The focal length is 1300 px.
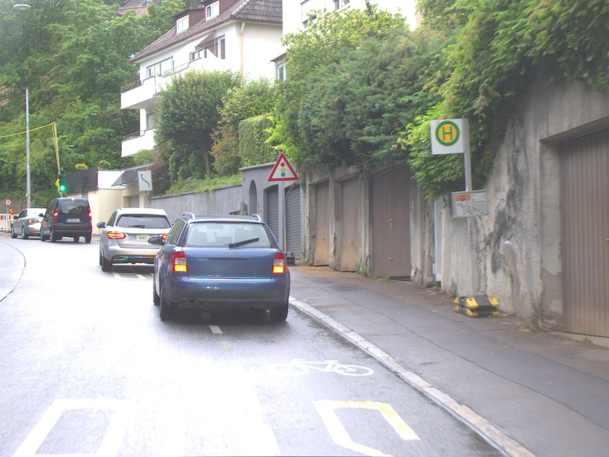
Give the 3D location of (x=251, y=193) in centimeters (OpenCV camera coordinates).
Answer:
(-173, -115, 4294)

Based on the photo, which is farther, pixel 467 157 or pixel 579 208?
pixel 467 157

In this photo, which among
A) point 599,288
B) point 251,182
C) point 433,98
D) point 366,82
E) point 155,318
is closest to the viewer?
point 599,288

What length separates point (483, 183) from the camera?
18.8m

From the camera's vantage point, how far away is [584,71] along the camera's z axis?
1399 centimetres

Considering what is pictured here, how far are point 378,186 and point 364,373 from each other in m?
14.6

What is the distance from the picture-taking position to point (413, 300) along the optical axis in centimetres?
2026

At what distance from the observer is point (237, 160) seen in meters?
48.9

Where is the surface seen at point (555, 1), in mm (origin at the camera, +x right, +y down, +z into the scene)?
(2532, -2273, 13197)

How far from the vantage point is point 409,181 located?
2423 centimetres

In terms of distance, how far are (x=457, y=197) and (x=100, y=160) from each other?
201 feet

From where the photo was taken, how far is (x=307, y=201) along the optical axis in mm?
35400

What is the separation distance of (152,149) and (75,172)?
5.52 m

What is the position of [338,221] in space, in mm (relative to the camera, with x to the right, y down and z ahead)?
(834, -167, 31464)

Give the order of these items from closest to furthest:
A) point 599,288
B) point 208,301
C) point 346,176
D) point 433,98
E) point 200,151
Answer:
1. point 599,288
2. point 208,301
3. point 433,98
4. point 346,176
5. point 200,151

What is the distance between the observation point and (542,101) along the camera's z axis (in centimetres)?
1616

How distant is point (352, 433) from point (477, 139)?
8.97 metres

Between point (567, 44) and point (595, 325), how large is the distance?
10.7 feet

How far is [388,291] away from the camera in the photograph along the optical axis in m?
22.0

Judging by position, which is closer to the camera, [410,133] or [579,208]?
[579,208]

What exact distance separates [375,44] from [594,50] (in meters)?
10.3

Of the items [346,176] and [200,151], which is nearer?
[346,176]

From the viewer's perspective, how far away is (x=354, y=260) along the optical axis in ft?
97.4
